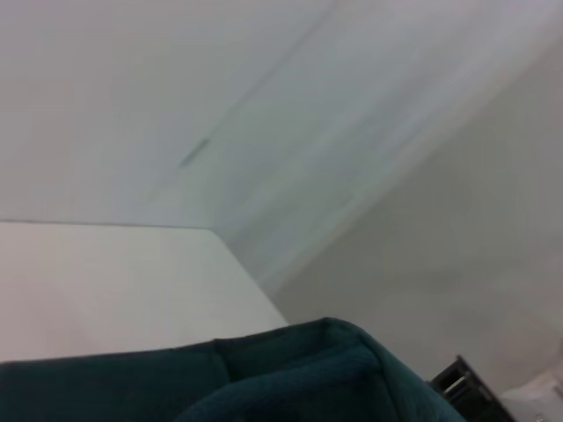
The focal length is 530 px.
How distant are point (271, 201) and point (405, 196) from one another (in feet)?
2.745

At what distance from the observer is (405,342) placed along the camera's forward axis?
1712mm

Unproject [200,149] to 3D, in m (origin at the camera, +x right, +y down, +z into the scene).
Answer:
(-0.088, -0.074, 0.622)

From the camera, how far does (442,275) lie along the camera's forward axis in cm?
167.3

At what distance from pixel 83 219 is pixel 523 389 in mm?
1489

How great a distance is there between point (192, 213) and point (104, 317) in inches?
11.35

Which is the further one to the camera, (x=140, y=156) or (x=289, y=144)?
(x=289, y=144)

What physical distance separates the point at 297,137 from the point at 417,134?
63.4 centimetres

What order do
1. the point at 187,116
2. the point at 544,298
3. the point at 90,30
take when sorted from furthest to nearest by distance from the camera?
the point at 544,298
the point at 187,116
the point at 90,30

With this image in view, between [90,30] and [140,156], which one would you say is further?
[140,156]

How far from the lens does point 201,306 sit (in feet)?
2.157

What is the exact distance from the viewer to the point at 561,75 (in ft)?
5.127

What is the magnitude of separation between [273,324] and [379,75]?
0.406 meters

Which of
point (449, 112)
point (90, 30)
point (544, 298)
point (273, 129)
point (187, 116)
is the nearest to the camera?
point (90, 30)

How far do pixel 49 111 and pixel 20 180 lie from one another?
0.080 meters

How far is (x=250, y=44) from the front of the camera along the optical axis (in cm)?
51.6

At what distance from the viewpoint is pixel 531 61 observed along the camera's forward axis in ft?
5.122

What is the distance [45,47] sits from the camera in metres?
0.358

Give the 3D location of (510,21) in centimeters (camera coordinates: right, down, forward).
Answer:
(45.8, -37.6, 105.6)

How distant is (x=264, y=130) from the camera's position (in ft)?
2.284

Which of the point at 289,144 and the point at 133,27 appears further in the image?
the point at 289,144

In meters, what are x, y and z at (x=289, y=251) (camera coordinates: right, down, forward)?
(0.038, 0.104, 1.457)

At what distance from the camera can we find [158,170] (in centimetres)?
59.6
